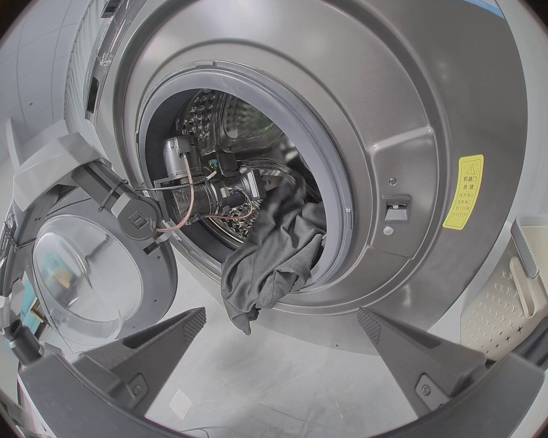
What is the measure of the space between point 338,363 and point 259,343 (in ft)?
0.823

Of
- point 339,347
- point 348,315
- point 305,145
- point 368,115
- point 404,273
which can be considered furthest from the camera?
point 339,347

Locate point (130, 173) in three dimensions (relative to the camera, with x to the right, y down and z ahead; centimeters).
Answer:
(-28.2, -9.2, 25.9)

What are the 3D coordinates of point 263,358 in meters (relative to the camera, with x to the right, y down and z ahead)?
(-0.035, 0.423, 0.404)

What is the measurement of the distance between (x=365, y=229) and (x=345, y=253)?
3.2 centimetres

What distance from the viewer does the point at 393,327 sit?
58 mm

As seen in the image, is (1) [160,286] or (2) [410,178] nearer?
(2) [410,178]

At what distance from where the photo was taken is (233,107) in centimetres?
42.1

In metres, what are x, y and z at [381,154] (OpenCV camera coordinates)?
(0.069, -0.042, 0.091)

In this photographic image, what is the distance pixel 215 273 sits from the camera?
1.207ft

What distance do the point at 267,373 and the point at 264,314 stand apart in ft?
0.655

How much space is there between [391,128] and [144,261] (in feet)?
1.417

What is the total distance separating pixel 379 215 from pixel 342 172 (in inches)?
1.85

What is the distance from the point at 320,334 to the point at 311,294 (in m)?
0.168

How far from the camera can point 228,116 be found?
44.0 cm

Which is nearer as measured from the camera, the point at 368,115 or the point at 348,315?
the point at 368,115

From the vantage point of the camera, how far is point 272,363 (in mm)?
382

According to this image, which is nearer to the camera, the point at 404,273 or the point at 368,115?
the point at 368,115

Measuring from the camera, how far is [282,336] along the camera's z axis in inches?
17.50

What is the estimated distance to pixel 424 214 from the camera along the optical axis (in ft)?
0.305

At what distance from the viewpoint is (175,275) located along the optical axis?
0.353 meters

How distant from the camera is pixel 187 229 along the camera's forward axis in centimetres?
31.5

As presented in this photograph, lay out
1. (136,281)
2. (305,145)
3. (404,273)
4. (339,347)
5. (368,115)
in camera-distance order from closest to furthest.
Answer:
(368,115) < (305,145) < (404,273) < (136,281) < (339,347)
